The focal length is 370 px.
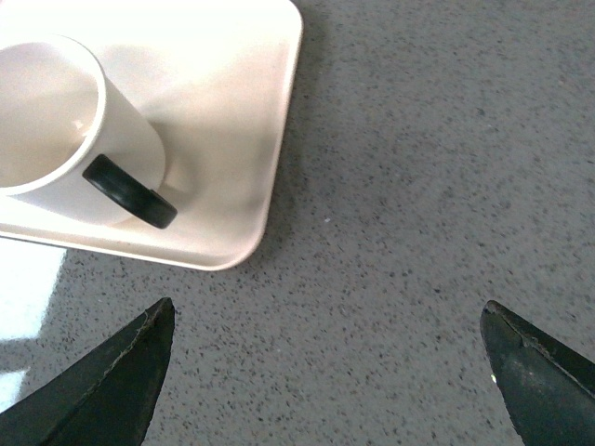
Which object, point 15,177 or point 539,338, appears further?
point 15,177

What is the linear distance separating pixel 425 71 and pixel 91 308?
0.953 ft

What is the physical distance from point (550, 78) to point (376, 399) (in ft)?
0.826

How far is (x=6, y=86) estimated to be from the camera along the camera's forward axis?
21.1 cm

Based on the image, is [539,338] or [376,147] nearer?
[539,338]

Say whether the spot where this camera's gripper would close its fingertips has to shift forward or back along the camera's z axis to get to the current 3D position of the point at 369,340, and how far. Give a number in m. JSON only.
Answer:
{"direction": "forward", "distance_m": 0.129}

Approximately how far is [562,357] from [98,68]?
22.3cm

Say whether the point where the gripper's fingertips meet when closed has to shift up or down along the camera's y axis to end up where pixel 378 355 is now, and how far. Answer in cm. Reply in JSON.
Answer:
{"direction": "down", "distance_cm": 5.6}

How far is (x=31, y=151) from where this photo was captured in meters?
0.243

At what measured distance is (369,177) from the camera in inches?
10.04

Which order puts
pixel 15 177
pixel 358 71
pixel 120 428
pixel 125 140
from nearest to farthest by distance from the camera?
1. pixel 120 428
2. pixel 125 140
3. pixel 15 177
4. pixel 358 71

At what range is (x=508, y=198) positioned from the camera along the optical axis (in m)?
0.243

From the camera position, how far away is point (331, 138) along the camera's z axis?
0.868ft

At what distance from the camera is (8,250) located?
0.867 feet

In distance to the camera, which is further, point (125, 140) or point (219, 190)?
point (219, 190)

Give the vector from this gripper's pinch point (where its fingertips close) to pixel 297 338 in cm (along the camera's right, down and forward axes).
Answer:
(-0.8, 4.8, 13.3)

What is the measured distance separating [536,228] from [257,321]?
7.46 inches

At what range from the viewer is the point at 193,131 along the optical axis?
0.902 feet

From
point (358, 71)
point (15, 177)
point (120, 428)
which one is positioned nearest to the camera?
point (120, 428)

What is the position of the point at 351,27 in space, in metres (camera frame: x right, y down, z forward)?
(0.042, -0.156, 0.287)

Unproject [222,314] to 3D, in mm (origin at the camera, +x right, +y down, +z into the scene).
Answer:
(-49, 57, 241)

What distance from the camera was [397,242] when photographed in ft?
0.795

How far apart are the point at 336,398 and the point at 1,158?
24.8 cm

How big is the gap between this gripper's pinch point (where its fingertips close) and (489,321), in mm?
43

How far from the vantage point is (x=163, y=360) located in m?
0.091

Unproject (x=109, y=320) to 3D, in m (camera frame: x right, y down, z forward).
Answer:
(-0.126, 0.062, 0.246)

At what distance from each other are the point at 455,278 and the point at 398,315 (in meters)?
0.043
